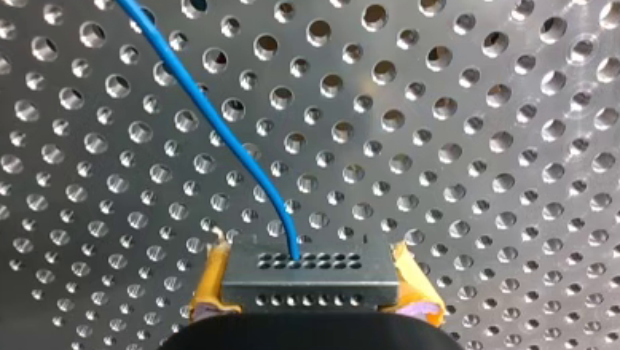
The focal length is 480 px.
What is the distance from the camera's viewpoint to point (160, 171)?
20.8 centimetres

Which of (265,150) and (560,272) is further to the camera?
(560,272)

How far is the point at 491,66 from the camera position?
0.595ft

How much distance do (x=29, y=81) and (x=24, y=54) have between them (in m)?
0.011

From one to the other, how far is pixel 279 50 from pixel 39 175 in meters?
0.119

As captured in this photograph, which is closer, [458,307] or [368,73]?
[368,73]

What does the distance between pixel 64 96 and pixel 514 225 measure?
19.8 centimetres

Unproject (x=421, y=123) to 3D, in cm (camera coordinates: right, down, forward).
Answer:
(4.4, -2.1, 19.3)

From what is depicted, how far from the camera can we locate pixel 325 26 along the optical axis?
0.178m

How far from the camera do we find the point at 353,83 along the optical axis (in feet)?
0.607

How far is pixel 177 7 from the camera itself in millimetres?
172

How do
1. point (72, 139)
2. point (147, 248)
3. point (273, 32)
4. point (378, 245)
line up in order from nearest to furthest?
point (378, 245), point (273, 32), point (72, 139), point (147, 248)

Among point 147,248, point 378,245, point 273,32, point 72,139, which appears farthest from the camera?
point 147,248

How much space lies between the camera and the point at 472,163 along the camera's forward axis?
0.672ft

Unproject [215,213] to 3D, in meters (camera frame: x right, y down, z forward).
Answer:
(-0.043, 0.018, 0.215)

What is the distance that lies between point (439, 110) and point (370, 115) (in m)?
0.028

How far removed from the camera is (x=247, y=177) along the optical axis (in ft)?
0.675

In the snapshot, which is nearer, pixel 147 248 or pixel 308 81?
pixel 308 81

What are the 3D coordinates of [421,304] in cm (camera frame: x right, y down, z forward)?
(2.6, 3.0, 11.2)

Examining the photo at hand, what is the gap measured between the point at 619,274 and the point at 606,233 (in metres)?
0.027

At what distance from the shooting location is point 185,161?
0.202 meters

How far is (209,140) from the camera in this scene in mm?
197

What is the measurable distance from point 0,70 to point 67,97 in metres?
0.025
